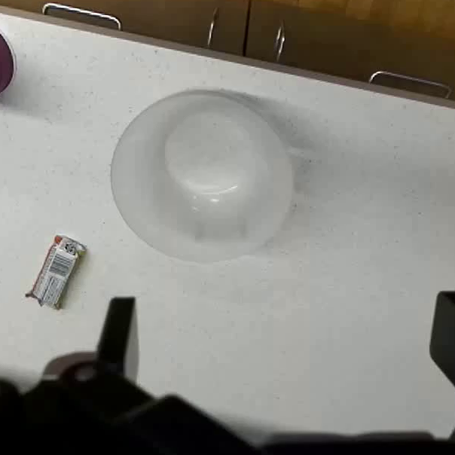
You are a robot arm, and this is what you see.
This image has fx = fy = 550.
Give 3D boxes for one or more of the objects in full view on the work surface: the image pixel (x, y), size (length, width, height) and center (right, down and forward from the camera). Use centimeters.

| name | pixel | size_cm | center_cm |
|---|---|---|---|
| translucent plastic bowl | [196, 175] | [19.7, 19.1, 8.5] | [-2.6, -6.2, 64.0] |

